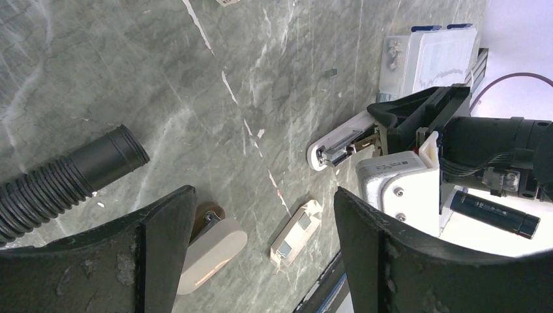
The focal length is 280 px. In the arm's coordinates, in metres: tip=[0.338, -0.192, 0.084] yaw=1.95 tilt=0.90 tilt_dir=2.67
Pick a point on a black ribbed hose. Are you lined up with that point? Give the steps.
Black ribbed hose: pixel (43, 192)
Spot straight below the gripper: (196, 156)
Error right in the picture ≈ -0.087 m
Error up in the picture ≈ 0.010 m (measured parallel to the ground, though from here the point appears below the landing spot)
Picture right, in the arm's axes = (cos(yaw), sin(yaw)) = (cos(1.95), sin(1.95)) = (-0.370, 0.929)
Picture up, in the arm's axes = (-sin(yaw), cos(yaw)) = (-0.929, -0.370)
Move = error right · picture right + error up · picture up = -0.087 · (-0.370, 0.929) + 0.010 · (-0.929, -0.370) = (0.023, -0.085) m
Goal = tip + move = (0.338, -0.192) + (0.023, -0.085) = (0.361, -0.277) m
Distance to move = √(0.023² + (-0.085)²) = 0.088 m
Lined up (within 0.02 m)? 0.088 ≥ 0.02, so no
